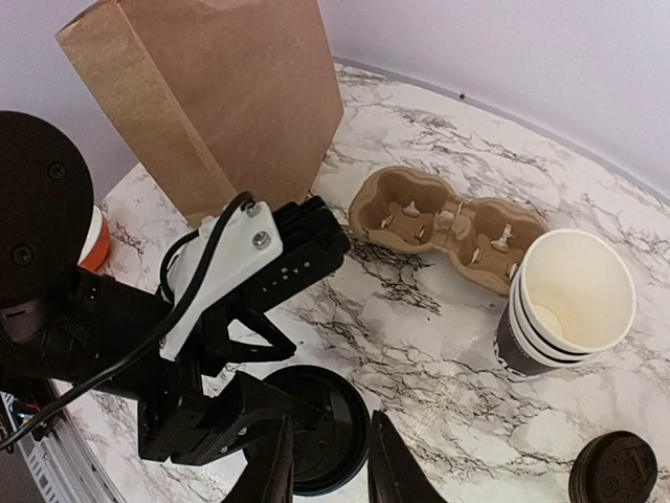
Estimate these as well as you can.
The estimated depth of point <91, 25> from the camera is 187 mm.
From the look of it, point <403, 121> is 500 mm from the camera.
A string stretched from point <451, 365> to point <406, 235> would measure 152 mm.
In this image, the depth of point <66, 74> is roughly 435 mm.
Of point <406, 235> and point <190, 49>, nearest the camera position is point <190, 49>.
Along the camera's viewing axis, point <592, 387> is 274 mm out.
Point <451, 365> is at a depth of 320 mm.
